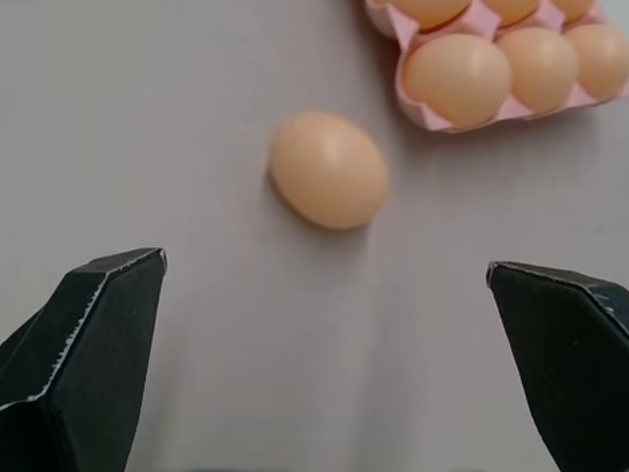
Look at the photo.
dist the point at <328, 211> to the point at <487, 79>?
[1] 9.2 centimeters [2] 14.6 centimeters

[1] 9.2 centimeters

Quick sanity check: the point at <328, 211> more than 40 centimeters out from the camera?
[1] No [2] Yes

[1] No

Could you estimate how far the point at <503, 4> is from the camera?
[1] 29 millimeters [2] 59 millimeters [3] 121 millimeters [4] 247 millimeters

[4] 247 millimeters

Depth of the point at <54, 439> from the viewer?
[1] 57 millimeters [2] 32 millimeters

[1] 57 millimeters

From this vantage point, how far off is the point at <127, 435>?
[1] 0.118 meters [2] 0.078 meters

[2] 0.078 meters

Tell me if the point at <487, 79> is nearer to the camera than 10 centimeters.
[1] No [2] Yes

[1] No

